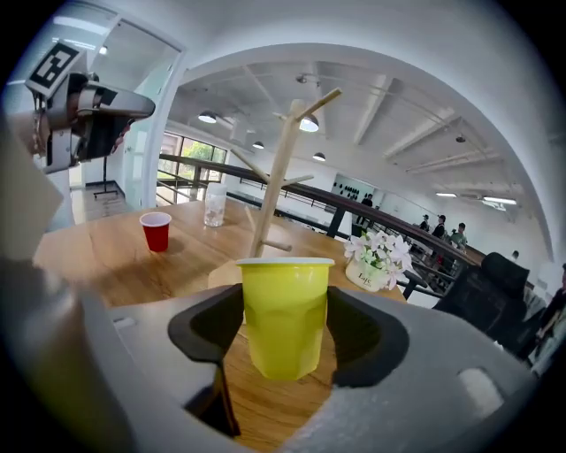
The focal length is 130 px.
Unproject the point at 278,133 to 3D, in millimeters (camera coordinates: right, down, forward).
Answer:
(-272, -4361, 5910)

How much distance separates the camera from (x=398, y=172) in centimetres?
479.6

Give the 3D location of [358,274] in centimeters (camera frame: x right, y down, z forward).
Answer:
(22.3, 16.0, 35.0)

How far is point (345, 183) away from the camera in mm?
6657

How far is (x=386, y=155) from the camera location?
176.31 inches

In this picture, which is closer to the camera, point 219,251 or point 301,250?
point 219,251

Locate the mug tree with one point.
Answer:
(279, 181)

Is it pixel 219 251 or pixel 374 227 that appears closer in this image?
pixel 219 251

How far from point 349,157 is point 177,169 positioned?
24.798 ft

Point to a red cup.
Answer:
(156, 232)

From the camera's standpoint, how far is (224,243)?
0.370 m

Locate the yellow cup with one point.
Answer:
(285, 314)

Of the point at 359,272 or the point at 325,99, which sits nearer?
the point at 325,99

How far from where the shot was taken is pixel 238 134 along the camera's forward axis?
385.1cm

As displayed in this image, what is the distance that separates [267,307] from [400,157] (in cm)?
671.5

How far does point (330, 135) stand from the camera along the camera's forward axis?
5125 millimetres

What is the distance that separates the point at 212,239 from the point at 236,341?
29.0 cm

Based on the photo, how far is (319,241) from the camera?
59.8 centimetres

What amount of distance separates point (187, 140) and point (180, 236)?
6206mm

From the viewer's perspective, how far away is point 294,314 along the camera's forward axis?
7.4 centimetres
